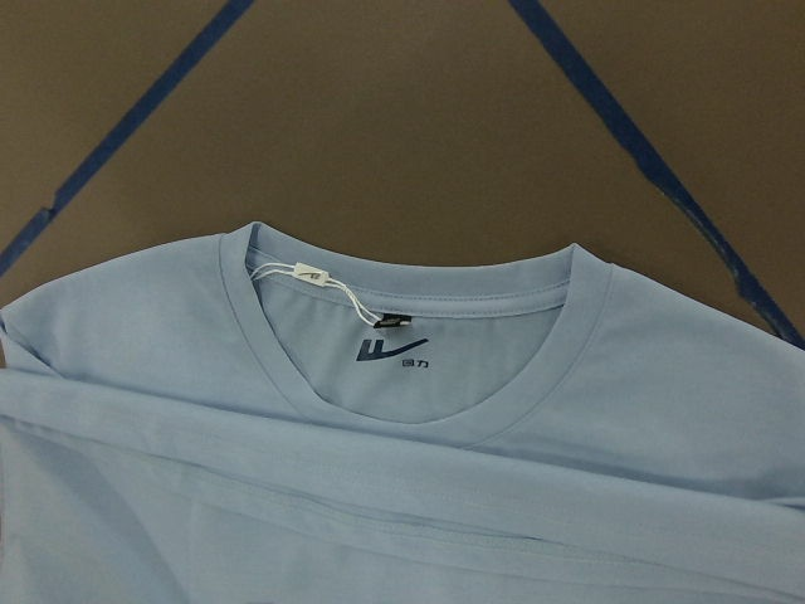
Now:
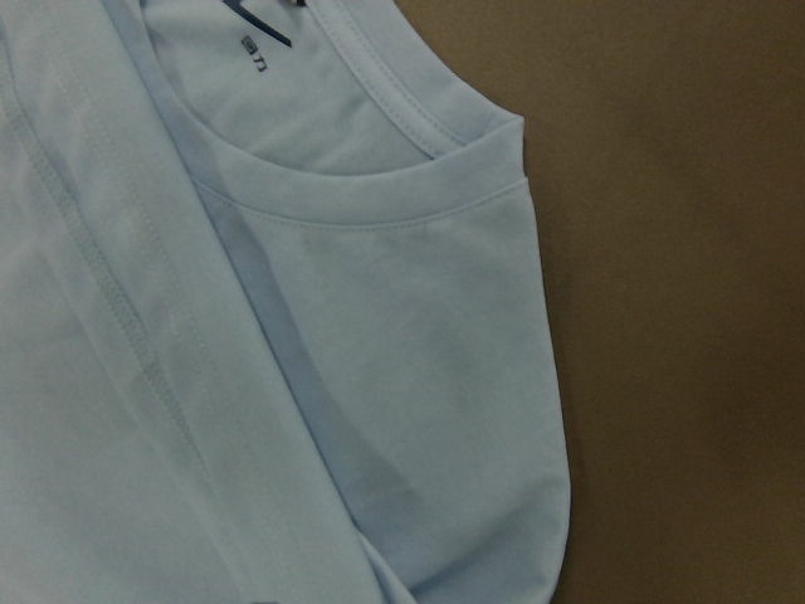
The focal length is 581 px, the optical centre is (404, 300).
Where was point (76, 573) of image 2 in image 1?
out of view
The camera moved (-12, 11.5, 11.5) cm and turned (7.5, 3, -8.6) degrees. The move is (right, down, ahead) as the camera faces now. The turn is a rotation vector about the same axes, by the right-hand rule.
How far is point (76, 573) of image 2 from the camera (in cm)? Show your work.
In image 1: out of view, so can't triangulate
Estimated depth ≈ 21.0 cm
